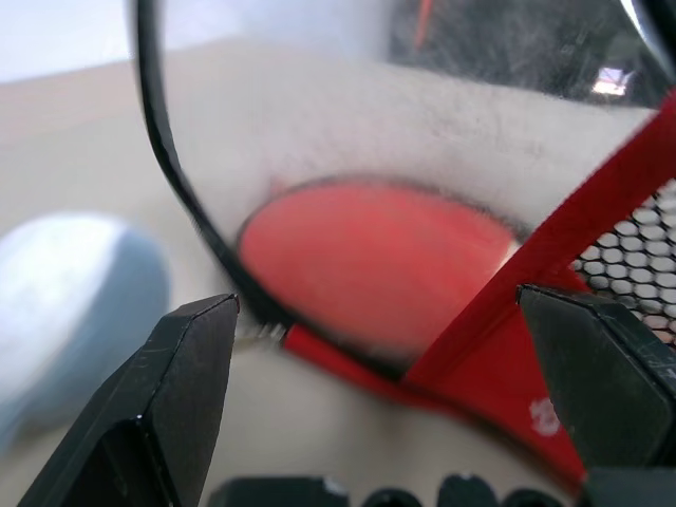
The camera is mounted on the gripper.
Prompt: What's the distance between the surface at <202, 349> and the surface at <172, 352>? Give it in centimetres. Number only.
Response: 1.1

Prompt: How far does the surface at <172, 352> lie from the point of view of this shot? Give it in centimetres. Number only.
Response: 7.0

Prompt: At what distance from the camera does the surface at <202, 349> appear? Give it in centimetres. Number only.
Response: 8.0

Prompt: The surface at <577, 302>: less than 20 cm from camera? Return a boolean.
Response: True

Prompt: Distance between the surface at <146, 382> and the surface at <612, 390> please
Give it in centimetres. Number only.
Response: 7.7

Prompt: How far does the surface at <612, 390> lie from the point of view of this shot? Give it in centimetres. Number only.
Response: 7.0

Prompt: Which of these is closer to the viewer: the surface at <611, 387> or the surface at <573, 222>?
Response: surface at <611, 387>

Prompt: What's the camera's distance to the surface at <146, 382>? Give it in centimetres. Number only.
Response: 6.4

